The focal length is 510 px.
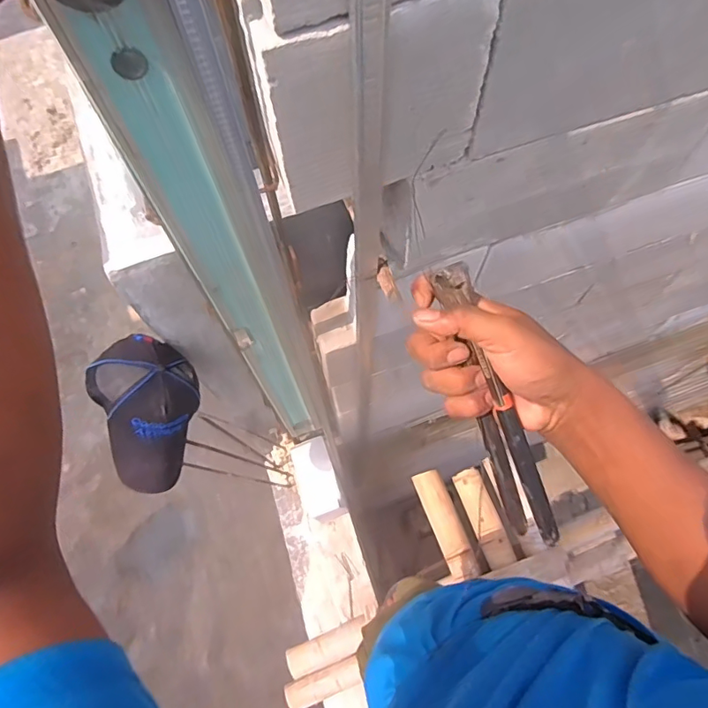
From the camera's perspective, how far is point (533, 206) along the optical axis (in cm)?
73.3

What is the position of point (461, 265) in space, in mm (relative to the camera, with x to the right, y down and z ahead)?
(78, -64, 372)

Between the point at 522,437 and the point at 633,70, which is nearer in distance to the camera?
the point at 522,437

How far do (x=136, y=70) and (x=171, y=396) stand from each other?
0.71 metres

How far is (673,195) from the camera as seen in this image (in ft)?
3.12

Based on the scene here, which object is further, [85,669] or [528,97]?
[528,97]

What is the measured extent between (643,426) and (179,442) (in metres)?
0.84

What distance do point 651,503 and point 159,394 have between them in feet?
2.54

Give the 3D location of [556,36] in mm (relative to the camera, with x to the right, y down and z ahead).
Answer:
(190, -298, 482)

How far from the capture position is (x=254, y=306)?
543 millimetres

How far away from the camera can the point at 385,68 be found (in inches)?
16.96

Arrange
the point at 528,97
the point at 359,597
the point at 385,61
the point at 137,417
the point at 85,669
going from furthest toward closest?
the point at 359,597 > the point at 137,417 > the point at 528,97 > the point at 385,61 > the point at 85,669

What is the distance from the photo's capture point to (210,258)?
448mm

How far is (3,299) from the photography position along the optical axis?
212mm

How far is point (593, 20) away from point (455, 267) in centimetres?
31.9

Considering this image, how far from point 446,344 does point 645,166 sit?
1.901ft

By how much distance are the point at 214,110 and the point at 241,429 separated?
1.30 meters

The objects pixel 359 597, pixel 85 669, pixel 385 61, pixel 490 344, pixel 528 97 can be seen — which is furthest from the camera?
pixel 359 597

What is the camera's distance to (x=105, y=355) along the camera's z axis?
93.0 cm

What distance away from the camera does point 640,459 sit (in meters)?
0.38

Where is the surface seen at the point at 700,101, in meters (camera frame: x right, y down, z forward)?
(0.447, -0.327, 0.662)

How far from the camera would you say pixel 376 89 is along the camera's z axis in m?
0.44

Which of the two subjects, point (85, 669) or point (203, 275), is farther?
point (203, 275)
